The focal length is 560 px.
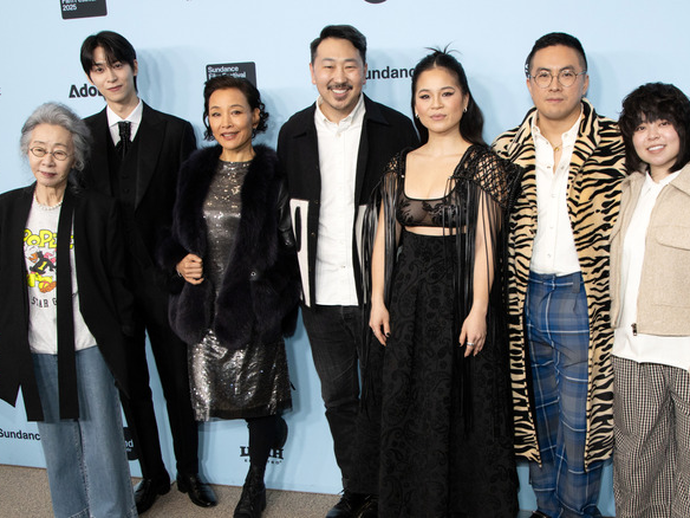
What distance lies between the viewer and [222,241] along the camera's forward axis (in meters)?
2.30

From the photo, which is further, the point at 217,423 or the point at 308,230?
the point at 217,423

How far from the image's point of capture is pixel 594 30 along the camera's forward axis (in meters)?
2.33

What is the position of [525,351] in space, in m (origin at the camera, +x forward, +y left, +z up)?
(2.12, -0.69, -0.36)

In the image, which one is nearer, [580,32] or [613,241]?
[613,241]

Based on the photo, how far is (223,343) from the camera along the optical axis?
7.58 feet

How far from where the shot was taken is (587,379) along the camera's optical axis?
6.78 feet

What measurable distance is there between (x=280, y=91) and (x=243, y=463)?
190 centimetres

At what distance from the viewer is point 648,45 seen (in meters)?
2.29

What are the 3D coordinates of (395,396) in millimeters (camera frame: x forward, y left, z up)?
(2022, -182, -495)

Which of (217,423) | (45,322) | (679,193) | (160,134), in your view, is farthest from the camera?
(217,423)

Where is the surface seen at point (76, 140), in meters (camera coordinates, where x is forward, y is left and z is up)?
(2.18, 1.00, 0.44)

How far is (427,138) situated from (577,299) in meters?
0.87

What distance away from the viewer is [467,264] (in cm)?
194

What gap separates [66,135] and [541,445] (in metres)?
2.19

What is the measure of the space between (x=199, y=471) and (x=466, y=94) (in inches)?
89.2

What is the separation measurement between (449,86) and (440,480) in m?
1.37

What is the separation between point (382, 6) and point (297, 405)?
1951 mm

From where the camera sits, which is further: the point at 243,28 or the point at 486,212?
the point at 243,28

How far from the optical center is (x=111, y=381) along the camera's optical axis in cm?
224

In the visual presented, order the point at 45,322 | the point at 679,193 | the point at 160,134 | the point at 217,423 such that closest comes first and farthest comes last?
the point at 679,193 < the point at 45,322 < the point at 160,134 < the point at 217,423

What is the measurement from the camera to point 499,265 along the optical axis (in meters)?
1.97

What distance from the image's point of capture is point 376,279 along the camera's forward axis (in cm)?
211
